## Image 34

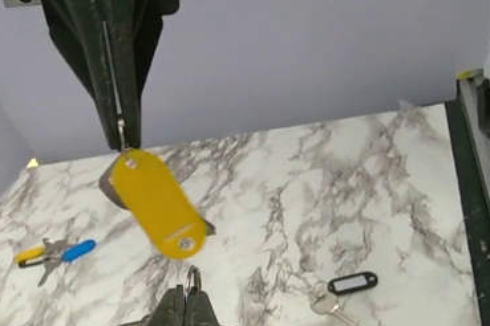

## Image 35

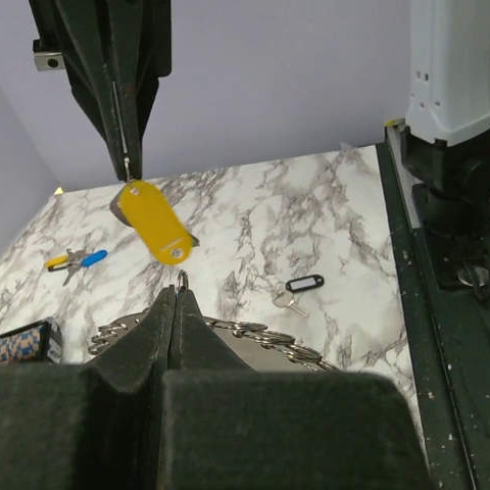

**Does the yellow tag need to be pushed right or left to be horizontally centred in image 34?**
Right

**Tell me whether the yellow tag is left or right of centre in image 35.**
Left

